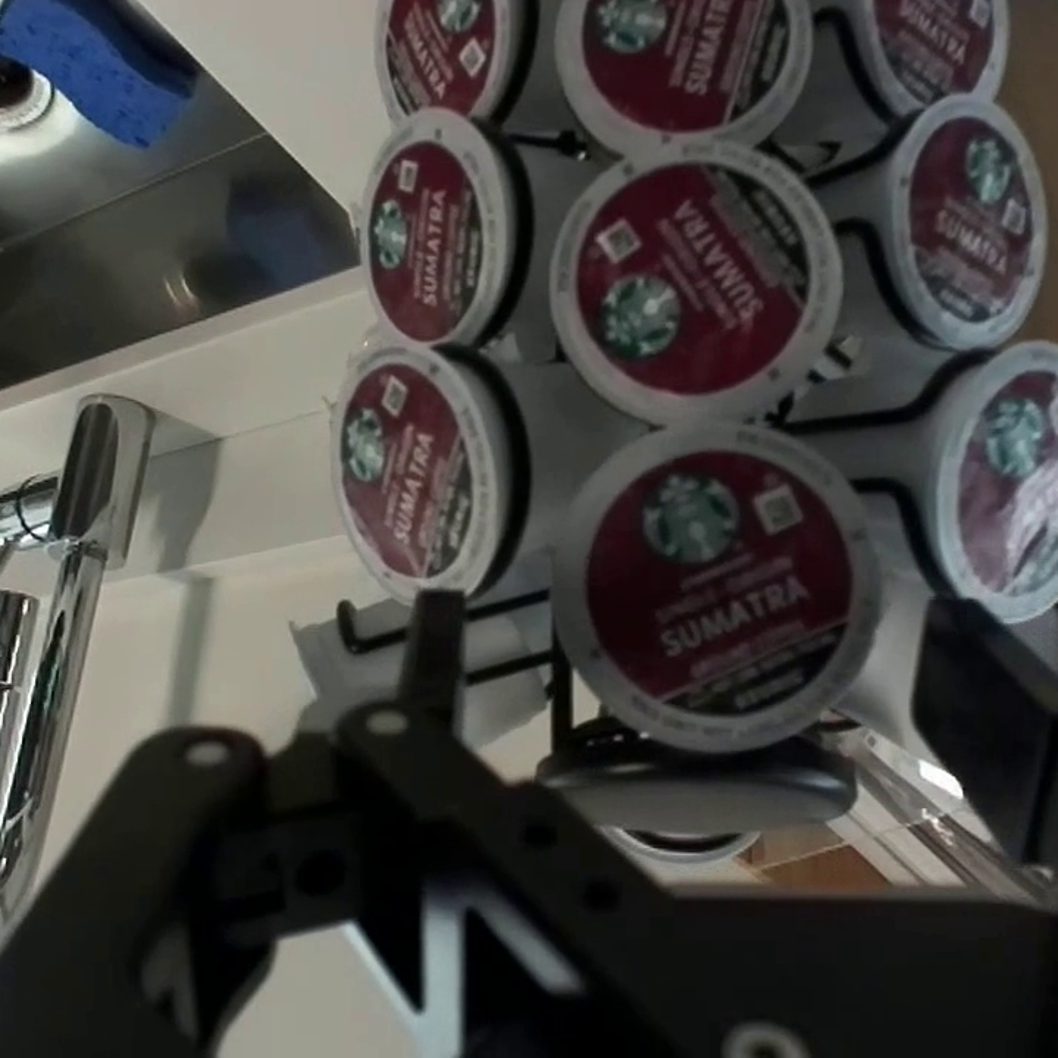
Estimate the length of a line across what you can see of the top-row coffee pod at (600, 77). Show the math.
Actual span ~ 14.5 cm
Opposite edges: (379, 77), (1001, 77)
Span in pixels = 1001 - 379 = 622 px
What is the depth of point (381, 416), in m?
0.199
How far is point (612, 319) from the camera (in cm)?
18.6
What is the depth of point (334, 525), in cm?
72.1
